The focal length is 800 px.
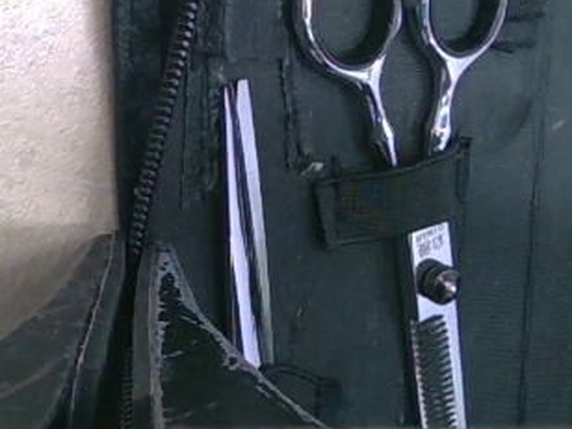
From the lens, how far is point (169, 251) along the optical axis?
0.444 feet

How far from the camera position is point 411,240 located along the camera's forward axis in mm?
182

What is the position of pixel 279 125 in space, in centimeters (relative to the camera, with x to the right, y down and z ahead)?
(-0.2, -1.8, 15.9)

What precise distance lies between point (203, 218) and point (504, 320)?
3.54 inches

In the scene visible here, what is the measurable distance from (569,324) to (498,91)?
6.8cm

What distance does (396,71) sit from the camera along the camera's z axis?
170mm

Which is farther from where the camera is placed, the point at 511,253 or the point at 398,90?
the point at 511,253

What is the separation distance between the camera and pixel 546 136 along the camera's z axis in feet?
0.646

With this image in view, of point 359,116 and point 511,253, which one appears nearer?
point 359,116

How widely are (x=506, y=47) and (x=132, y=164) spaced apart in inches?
3.56

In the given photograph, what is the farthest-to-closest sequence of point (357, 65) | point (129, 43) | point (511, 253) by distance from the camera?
point (511, 253) > point (357, 65) > point (129, 43)

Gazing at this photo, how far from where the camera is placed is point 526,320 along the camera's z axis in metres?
0.211

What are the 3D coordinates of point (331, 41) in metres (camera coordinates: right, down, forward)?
(0.009, -0.035, 0.161)

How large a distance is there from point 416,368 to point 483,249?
0.032 meters

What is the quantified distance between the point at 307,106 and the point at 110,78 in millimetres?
42

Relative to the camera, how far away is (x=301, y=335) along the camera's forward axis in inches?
6.96

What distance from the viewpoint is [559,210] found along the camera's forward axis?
205mm

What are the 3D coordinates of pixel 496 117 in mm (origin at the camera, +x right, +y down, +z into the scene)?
(47, -22, 188)

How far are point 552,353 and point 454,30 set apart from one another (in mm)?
91

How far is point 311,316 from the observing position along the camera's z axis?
6.95 inches

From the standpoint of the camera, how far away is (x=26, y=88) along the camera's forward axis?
0.429ft

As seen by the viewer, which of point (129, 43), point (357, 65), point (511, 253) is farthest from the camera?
point (511, 253)
